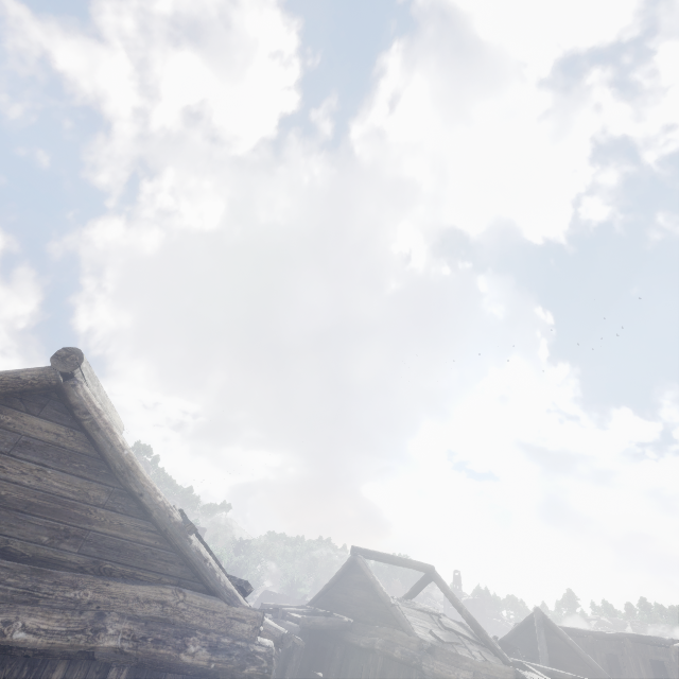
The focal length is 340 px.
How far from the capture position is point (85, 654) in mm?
4305

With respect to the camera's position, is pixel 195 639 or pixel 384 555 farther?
pixel 384 555

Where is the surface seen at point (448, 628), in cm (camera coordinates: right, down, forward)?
(438, 1164, 1366)

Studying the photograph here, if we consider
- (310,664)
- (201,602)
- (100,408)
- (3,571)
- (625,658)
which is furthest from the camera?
(625,658)

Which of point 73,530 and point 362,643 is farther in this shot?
point 362,643

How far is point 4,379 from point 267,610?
12090mm

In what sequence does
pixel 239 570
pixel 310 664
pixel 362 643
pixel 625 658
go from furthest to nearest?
pixel 239 570 → pixel 625 658 → pixel 310 664 → pixel 362 643

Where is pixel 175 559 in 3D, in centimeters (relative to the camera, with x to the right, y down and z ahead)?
(-258, 346, 534)

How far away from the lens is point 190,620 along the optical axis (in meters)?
5.02

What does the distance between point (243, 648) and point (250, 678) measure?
0.37 meters

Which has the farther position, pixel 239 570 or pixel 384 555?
pixel 239 570

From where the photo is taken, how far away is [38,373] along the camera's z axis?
5316mm

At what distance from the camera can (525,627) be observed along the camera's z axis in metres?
21.4

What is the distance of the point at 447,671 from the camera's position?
1181 cm

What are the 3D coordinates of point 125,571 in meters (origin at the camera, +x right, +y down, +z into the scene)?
(-3.16, 3.42, 5.02)

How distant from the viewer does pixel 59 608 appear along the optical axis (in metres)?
4.46

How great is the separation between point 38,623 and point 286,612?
49.1 ft

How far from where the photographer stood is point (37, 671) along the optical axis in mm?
4105

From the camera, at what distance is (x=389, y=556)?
57.2 feet

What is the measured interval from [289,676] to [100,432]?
14074 millimetres

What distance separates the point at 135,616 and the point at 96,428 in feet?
9.03

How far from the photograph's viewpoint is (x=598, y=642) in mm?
21922

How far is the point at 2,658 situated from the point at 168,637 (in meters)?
1.80
